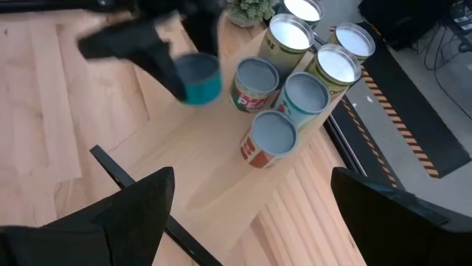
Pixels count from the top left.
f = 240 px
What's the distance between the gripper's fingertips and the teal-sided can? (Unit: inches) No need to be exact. ~7 in
